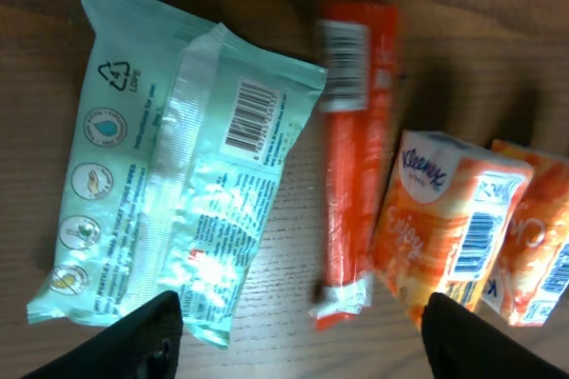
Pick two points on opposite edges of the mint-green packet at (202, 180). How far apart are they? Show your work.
True size: about 7.4 cm
Edge pixels: (70, 157), (274, 194)
Size in pixels = sqrt((274 - 70)^2 + (194 - 157)^2) = 207 px
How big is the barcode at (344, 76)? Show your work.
True size: about 3.4 cm
Edge pixels: (344, 22), (345, 109)
Size in pixels = sqrt((345 - 344)^2 + (109 - 22)^2) = 87 px
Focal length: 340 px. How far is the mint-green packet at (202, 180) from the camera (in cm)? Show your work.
Distance from the camera = focal length * true size / size in pixels = 340 * 7.4 / 207 = 12.2 cm
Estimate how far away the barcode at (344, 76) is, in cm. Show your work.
Distance from the camera = focal length * true size / size in pixels = 340 * 3.4 / 87 = 13.3 cm
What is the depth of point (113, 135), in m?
0.117
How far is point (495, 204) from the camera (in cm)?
12.3
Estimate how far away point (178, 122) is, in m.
0.117
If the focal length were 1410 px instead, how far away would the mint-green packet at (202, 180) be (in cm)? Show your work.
Distance from the camera = focal length * true size / size in pixels = 1410 * 7.4 / 207 = 50.4 cm
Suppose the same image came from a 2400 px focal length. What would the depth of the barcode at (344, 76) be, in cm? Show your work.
Distance from the camera = focal length * true size / size in pixels = 2400 * 3.4 / 87 = 93.8 cm
